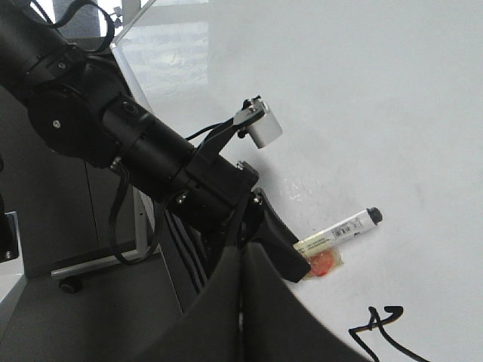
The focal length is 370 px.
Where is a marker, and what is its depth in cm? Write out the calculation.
Location: (366, 220)
Edges: (299, 252), (380, 213)
Apparent size = sqrt((380 - 299)^2 + (252 - 213)^2) = 90 px
Real size: about 7.6 cm
Distance from the camera = focal length * real size / apparent size = 370 * 7.6 / 90 = 31.2 cm
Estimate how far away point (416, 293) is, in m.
0.279
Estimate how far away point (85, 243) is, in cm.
124.7
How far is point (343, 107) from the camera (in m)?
0.382
